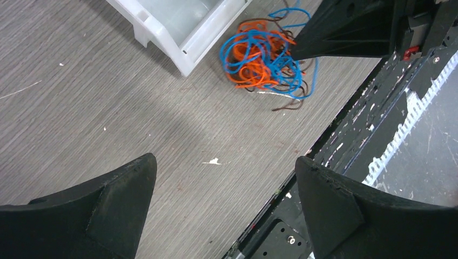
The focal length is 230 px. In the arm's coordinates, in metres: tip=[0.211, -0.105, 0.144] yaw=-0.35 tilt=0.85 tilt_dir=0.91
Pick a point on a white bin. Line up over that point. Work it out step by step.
White bin: at (183, 25)
Where the gripper would land: (189, 137)
Error right in the picture ≈ -0.005 m
Error up in the picture ≈ 0.126 m
Picture right, in the arm's axes = (cos(yaw), sin(yaw)) = (cos(-0.35), sin(-0.35)) = (0.939, -0.343)
Picture up, in the arm's axes = (-sin(yaw), cos(yaw)) = (0.343, 0.939)
Move = error right × picture right + error up × picture up = -0.005 × (0.939, -0.343) + 0.126 × (0.343, 0.939) = (0.039, 0.120) m
Goal = tip + move = (0.211, -0.105) + (0.039, 0.120) = (0.250, 0.015) m
Distance to move = √(0.039² + 0.120²) = 0.126 m
Already lined up (within 0.02 m)? 0.126 ≥ 0.02, so no
